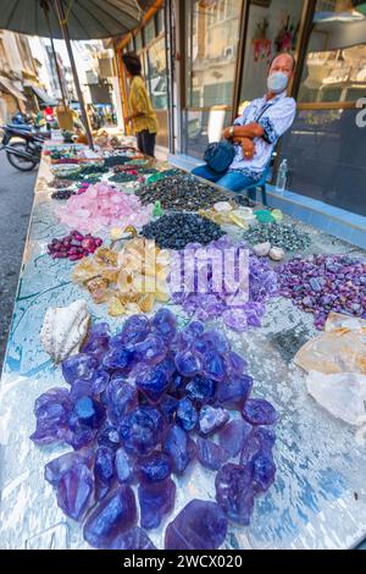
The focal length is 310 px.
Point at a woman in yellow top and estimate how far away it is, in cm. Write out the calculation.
Position in the image: (140, 106)
Edges: (129, 54), (153, 156)
Span in the image = √((153 − 129)² + (156 − 54)²) = 105 px
Real span ≈ 101.8 cm
Depth = focal length × real span / span in the image = 310 × 101.8 / 105 = 300.6 cm
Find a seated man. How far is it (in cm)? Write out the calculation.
Position in the image: (258, 130)
Edges: (227, 188), (294, 60)
Span in the image = √((294 − 227)² + (188 − 60)²) = 144 px
Real span ≈ 81.8 cm
Depth = focal length × real span / span in the image = 310 × 81.8 / 144 = 176.1 cm
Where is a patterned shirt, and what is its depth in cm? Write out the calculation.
Position in the image: (272, 128)
Edges: (244, 174), (283, 92)
Span in the image = √((283 − 244)² + (174 − 92)²) = 91 px
Real span ≈ 50.4 cm
Depth = focal length × real span / span in the image = 310 × 50.4 / 91 = 171.7 cm
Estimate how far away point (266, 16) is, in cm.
258.2
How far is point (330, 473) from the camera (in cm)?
58.6
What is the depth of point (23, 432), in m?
0.63
